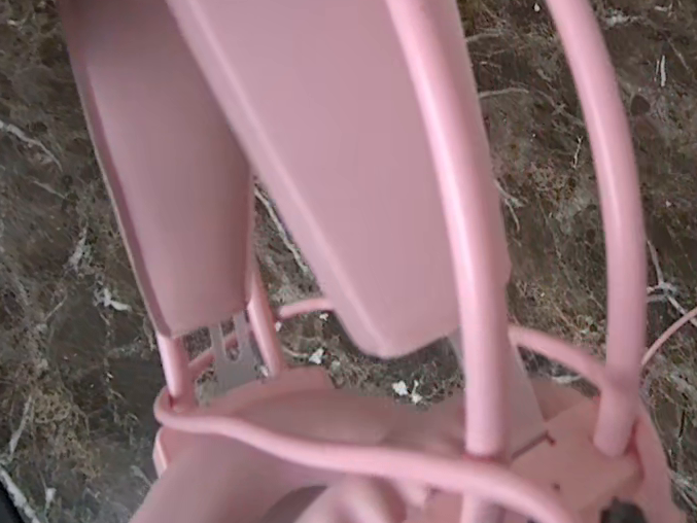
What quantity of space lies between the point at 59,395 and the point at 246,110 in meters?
0.508

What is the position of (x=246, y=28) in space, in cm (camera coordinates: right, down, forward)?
(-1.4, -3.3, 11.0)

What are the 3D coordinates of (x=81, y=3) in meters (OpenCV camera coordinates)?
(-0.058, -0.057, 0.184)

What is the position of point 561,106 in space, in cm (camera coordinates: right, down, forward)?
(16.1, -11.0, 51.2)

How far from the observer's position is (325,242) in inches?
4.35

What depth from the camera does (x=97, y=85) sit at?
0.638ft

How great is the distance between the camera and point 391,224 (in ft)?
0.364

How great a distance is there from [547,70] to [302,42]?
17.98 inches

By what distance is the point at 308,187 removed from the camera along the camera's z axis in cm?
11.0

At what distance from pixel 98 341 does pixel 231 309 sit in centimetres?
37.0

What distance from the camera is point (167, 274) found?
0.223 m

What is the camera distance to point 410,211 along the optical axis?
0.111m

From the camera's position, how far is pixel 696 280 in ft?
1.458

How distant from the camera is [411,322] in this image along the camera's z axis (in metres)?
0.112

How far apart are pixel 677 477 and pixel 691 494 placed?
12mm

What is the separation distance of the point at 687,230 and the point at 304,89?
0.422 meters

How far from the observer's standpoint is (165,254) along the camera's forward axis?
0.221 m
